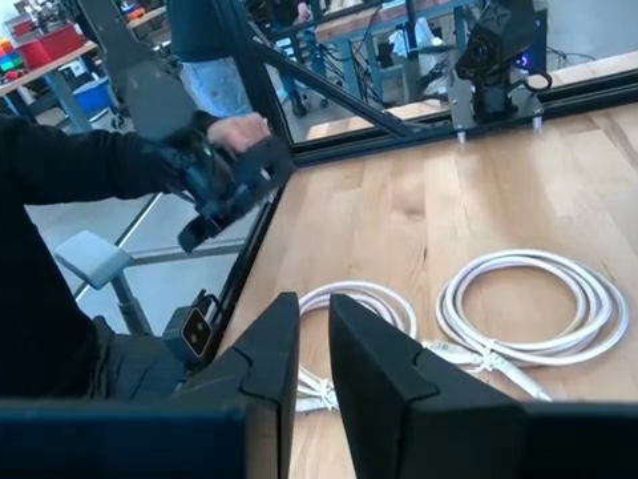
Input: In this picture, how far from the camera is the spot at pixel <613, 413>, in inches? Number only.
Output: 1.5
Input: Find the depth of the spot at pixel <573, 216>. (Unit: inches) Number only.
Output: 19.9
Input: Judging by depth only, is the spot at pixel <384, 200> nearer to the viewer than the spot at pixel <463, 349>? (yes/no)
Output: no
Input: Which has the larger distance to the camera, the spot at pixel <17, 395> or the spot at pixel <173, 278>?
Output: spot at pixel <173, 278>
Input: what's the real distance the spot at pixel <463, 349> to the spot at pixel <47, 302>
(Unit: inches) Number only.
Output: 19.9
